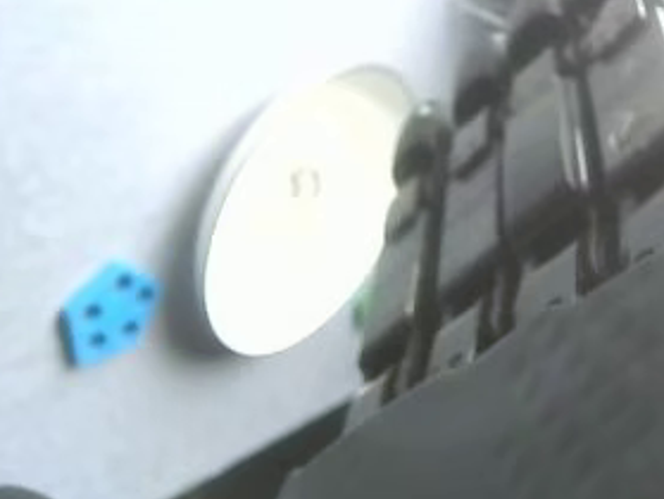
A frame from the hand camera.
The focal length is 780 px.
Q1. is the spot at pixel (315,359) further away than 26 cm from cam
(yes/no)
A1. Yes.

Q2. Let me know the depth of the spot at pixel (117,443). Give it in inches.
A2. 17.1 in.

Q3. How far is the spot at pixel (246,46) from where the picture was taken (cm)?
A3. 36.9 cm.

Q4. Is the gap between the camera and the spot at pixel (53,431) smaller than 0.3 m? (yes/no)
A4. No.

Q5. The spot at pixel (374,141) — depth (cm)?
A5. 46.4 cm.

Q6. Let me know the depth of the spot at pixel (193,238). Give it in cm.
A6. 40.6 cm.

